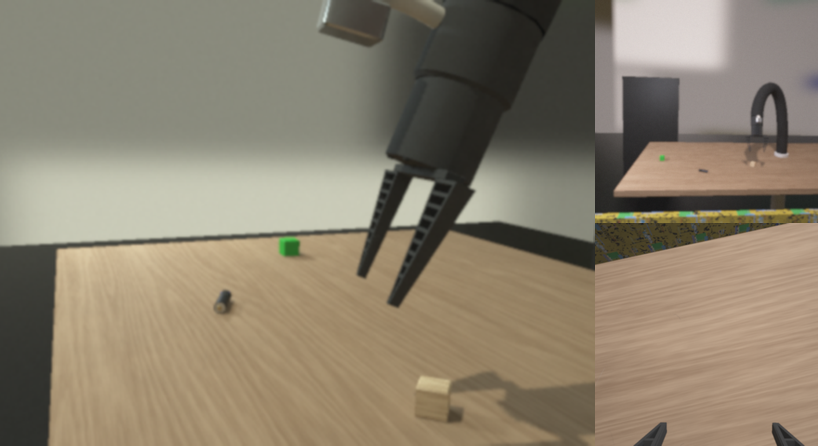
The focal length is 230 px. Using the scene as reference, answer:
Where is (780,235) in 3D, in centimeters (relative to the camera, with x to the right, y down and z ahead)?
(9.6, -13.0, 29.7)

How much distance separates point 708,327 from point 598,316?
13.4 cm

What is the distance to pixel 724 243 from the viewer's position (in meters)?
0.299

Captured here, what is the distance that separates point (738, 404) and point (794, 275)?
0.170 metres

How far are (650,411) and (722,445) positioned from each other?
86mm

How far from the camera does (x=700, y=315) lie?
0.279 m

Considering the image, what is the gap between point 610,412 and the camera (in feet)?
0.859

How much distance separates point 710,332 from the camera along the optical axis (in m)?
0.274

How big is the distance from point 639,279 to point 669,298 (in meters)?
0.047

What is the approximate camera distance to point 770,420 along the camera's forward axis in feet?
0.809

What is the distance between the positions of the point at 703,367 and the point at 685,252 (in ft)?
0.494

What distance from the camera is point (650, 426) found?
0.255 meters

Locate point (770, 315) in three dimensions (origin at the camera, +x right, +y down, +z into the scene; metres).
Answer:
(0.076, -0.023, 0.273)

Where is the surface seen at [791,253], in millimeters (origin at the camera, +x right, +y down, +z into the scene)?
(109, -104, 289)

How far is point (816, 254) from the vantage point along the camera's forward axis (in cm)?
28.6

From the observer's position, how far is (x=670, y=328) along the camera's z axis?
279mm

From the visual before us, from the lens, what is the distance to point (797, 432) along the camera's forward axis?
242mm

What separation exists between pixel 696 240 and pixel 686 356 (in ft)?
2.155
